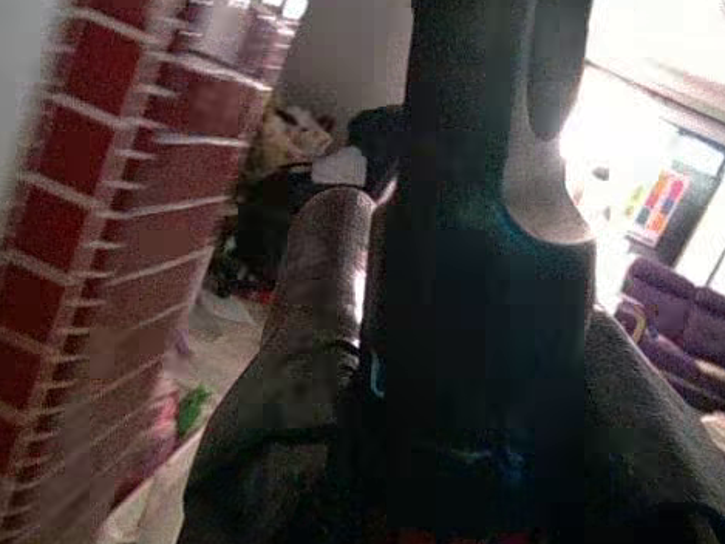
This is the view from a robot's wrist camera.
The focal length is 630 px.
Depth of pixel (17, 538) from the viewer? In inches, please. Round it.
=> Pixel (17, 538) sits about 14 inches away.
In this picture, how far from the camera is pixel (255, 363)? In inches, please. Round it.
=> 3 inches, roughly.
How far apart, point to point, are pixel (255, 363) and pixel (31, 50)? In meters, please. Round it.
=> roughly 0.26 meters
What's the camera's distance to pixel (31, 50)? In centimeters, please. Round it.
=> Maybe 27 centimeters.
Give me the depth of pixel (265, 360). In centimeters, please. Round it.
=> 7 centimeters.
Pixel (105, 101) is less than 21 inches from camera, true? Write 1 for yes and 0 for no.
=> 1
